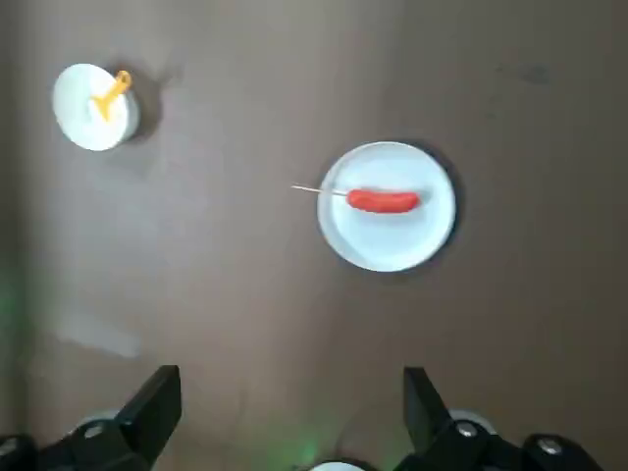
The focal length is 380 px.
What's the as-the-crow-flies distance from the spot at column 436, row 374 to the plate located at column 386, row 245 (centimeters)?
~22.6 cm
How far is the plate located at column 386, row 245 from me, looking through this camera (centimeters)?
~55.5 cm
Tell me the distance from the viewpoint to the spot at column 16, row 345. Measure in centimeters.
~76.7 cm
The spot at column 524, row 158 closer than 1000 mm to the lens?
Yes
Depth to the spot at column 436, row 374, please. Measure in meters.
~0.597 m
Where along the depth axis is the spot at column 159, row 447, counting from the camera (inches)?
~4.7 in
